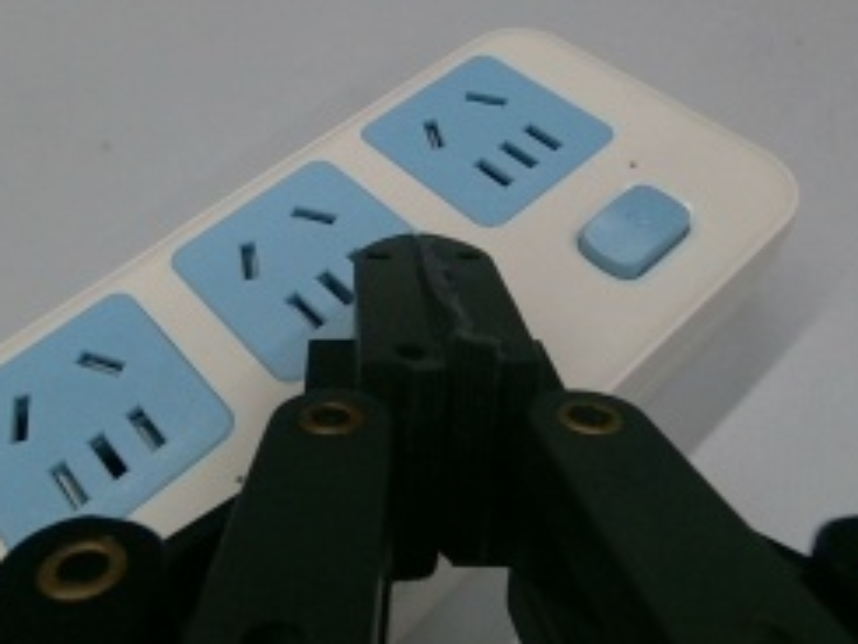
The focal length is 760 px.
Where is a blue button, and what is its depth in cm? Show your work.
Pixel: (635, 232)
Endpoints: (610, 207), (659, 256)
Apparent size = sqrt((659 - 610)^2 + (256 - 207)^2) = 69 px
Real size ≈ 1.1 cm
Depth = focal length * real size / apparent size = 760 * 1.1 / 69 = 12.1 cm
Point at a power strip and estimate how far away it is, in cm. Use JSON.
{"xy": [527, 155], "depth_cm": 13.5}
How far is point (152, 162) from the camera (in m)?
0.182
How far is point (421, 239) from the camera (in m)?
0.105
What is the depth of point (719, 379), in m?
0.138
